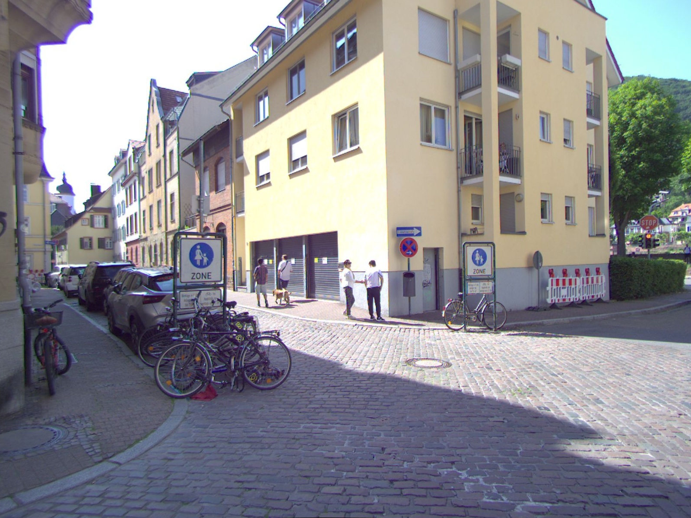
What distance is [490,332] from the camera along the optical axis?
977 cm

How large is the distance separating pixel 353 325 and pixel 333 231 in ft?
17.6

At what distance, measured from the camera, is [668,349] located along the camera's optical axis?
7838mm

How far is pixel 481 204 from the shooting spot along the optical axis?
13.8m

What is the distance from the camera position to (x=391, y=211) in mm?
12780

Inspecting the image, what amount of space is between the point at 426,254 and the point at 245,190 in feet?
34.8

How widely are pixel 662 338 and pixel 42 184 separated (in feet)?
150

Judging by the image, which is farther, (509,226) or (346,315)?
(509,226)

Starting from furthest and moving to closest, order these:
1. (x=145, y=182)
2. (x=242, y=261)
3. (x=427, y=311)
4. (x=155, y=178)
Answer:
(x=145, y=182), (x=155, y=178), (x=242, y=261), (x=427, y=311)

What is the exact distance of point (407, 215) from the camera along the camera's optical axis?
13.1 m

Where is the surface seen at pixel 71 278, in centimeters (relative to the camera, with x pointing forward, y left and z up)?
(2051, 1354, -91)

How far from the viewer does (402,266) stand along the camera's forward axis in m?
13.0

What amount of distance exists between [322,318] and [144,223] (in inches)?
1416

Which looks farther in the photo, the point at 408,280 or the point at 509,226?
the point at 509,226

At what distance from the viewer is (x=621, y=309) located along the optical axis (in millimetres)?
14129

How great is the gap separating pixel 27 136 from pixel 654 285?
26.3 metres

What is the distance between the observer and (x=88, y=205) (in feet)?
184

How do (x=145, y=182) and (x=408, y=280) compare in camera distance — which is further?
(x=145, y=182)

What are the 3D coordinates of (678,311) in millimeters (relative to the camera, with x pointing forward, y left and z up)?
(13917, -10555, -1589)

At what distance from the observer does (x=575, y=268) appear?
1649cm

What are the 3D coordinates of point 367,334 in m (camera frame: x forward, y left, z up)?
(9.45, -0.47, -1.60)

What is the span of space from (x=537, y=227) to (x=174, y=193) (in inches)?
1033

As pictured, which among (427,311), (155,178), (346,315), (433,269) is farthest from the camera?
(155,178)
